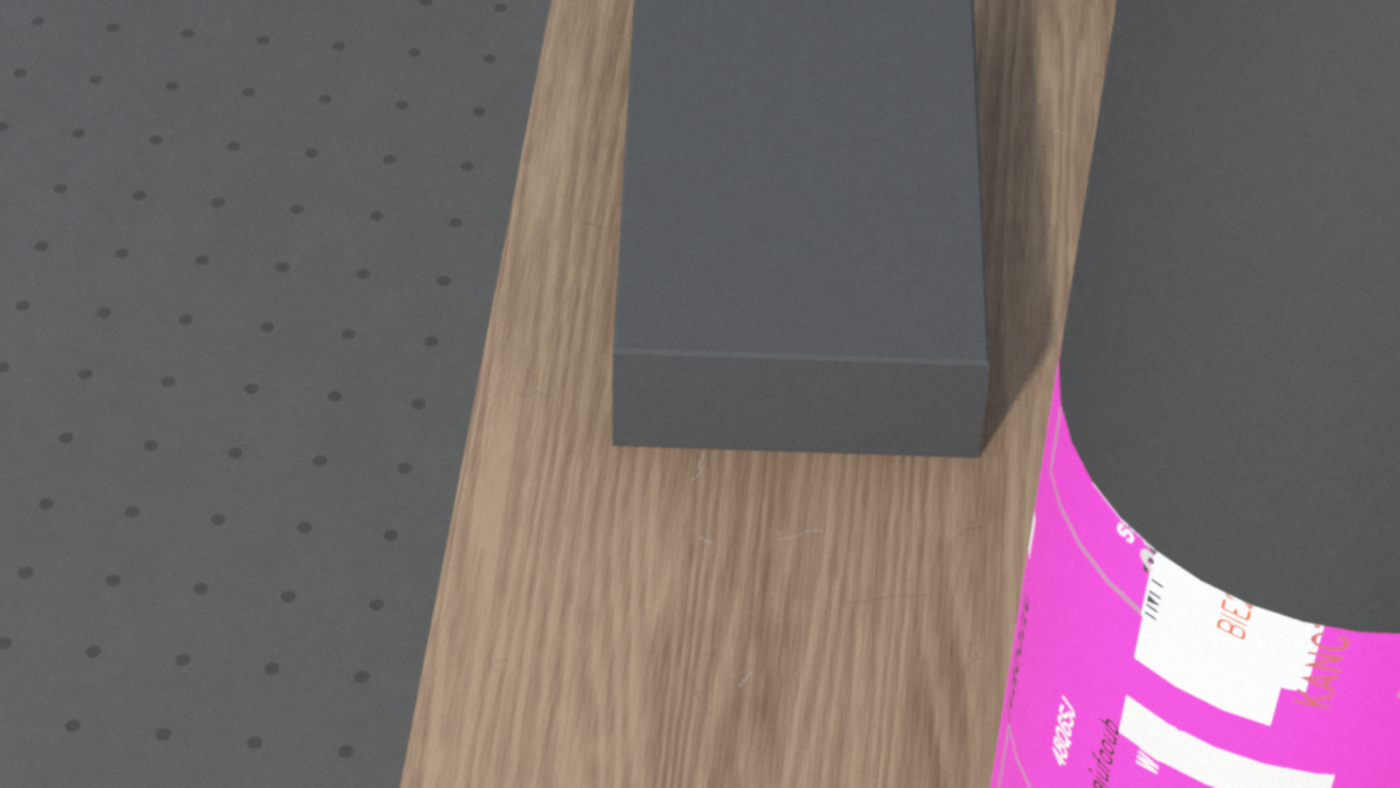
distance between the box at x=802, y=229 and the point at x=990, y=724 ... 4.5 in
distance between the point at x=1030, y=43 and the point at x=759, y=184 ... 4.2 in
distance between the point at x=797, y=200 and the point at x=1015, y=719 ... 6.9 in
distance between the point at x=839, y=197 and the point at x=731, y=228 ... 1.0 in
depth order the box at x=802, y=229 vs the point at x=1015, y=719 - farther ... the box at x=802, y=229
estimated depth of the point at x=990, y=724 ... 24.3 in
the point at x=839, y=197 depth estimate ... 26.3 in
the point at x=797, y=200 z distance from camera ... 26.3 in
